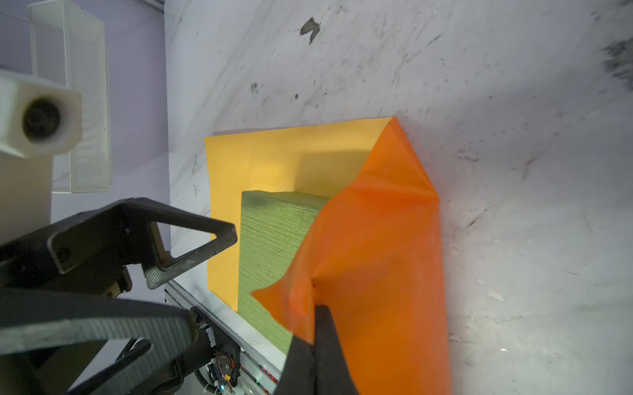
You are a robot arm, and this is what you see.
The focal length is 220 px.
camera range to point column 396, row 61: 8 in
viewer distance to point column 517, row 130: 6 in
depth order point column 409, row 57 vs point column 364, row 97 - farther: Point column 364, row 97
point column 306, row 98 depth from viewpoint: 11 in
